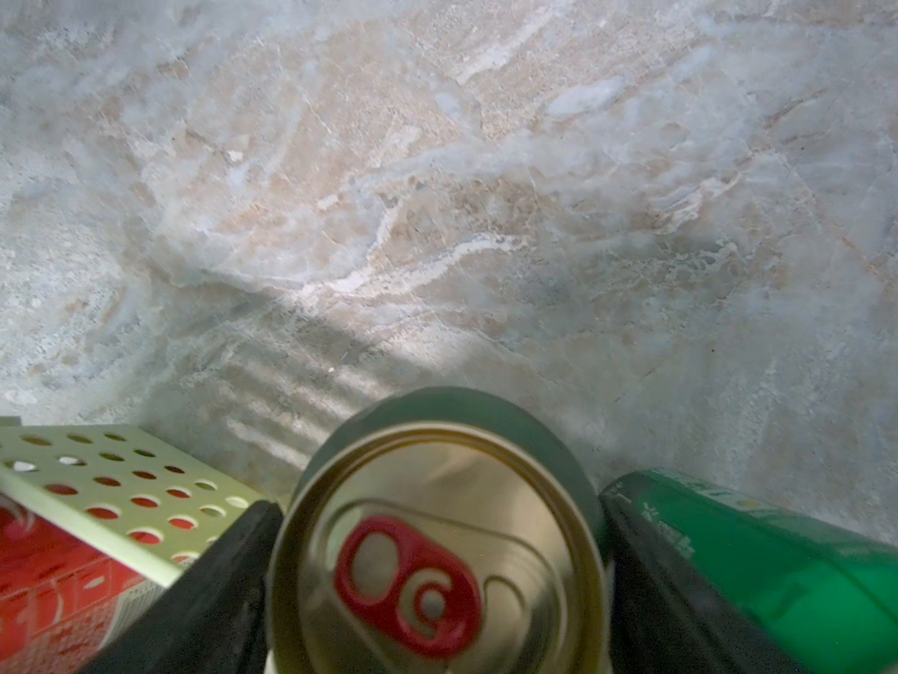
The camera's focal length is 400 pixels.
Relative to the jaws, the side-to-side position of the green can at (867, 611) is 7 cm to the right.
